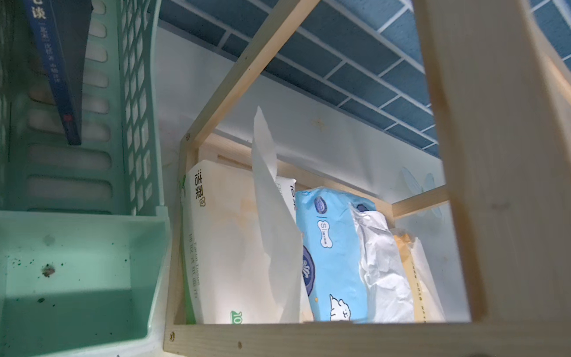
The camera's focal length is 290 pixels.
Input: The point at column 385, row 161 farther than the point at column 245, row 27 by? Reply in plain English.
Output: 14.7 cm behind.
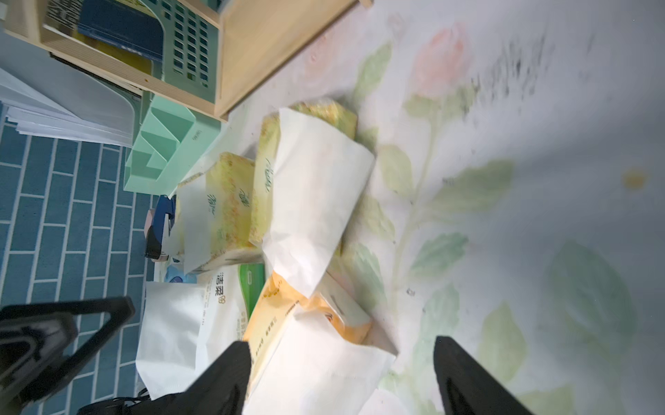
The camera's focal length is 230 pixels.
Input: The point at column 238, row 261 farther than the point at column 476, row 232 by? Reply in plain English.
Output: 15.5 cm behind.
